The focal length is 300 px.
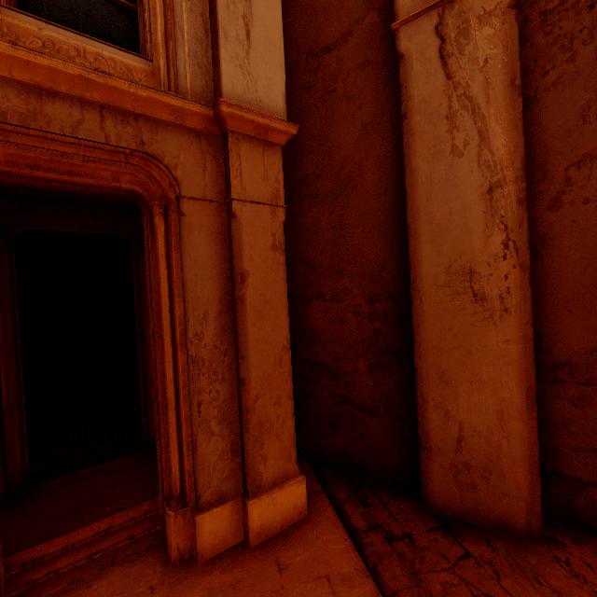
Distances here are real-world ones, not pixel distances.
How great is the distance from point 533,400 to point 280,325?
9.00ft

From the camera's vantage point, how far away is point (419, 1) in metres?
3.41

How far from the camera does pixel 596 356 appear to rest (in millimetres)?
3037

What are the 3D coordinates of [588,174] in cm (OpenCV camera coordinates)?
(293, -125, 302)

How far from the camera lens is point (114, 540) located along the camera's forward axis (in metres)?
3.24

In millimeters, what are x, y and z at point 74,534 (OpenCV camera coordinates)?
(-2456, 2589, 3268)

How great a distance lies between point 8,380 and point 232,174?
4028mm

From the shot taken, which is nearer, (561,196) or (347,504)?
(561,196)

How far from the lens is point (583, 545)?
297 centimetres

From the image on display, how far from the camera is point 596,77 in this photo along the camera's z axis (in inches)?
117

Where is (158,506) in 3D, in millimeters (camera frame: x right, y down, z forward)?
(-1714, 2545, 3645)

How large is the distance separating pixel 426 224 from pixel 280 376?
245 cm

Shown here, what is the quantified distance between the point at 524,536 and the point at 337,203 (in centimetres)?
441

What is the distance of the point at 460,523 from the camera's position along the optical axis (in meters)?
3.33

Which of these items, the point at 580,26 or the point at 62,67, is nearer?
the point at 62,67

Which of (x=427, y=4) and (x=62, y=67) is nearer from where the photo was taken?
(x=62, y=67)

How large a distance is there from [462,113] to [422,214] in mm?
1098

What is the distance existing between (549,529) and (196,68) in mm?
6158

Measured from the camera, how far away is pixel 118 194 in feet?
10.2

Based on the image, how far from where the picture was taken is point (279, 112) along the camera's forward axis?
3.47 meters

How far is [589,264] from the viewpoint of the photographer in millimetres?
3041
